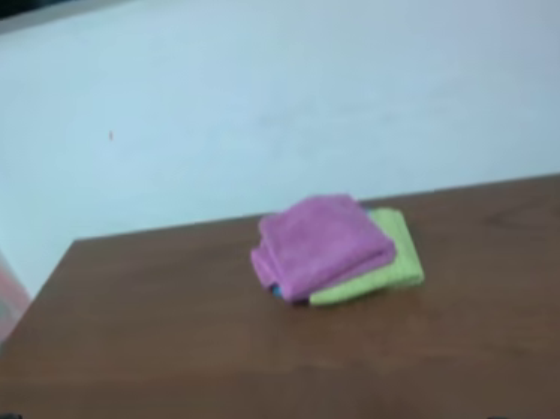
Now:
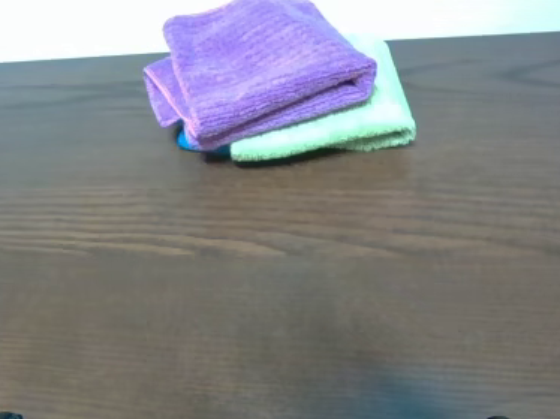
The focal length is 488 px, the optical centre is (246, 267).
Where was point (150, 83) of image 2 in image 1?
[255, 260]
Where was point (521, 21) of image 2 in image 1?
[497, 172]
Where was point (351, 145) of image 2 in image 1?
[384, 289]
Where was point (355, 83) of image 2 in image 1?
[383, 253]
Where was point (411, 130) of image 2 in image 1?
[421, 276]
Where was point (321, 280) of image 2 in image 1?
[376, 381]
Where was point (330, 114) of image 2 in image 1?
[369, 272]
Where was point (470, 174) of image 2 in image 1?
[463, 301]
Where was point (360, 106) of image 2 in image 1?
[387, 265]
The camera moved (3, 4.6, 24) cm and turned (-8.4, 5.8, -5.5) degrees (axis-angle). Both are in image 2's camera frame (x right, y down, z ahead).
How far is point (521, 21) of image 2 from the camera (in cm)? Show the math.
In image 1: (497, 172)
Lens distortion: small
Without the rotation = (497, 172) rotated by (8.4, -5.8, 5.5) degrees = (456, 124)
Disparity in y = 124 − 21 = 103 px
Pixels from centre = 124 − 267 = -143 px
Depth = (focal length × move down − pixels from centre × move ahead) / disparity = (488 × 4.6 − (-143) × 24) / 103 = (2244.8 − (-3432)) / 103 = 5676.8 / 103 = 55.1 cm
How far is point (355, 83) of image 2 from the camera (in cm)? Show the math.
In image 1: (383, 253)
Lens distortion: small
Without the rotation = (383, 253) rotated by (8.4, -5.8, 5.5) degrees = (337, 193)
Disparity in y = 193 − 83 = 110 px
Pixels from centre = 193 − 267 = -74 px
Depth = (focal length × move down − pixels from centre × move ahead) / disparity = (488 × 4.6 − (-74) × 24) / 110 = (2244.8 − (-1776)) / 110 = 4020.8 / 110 = 36.6 cm
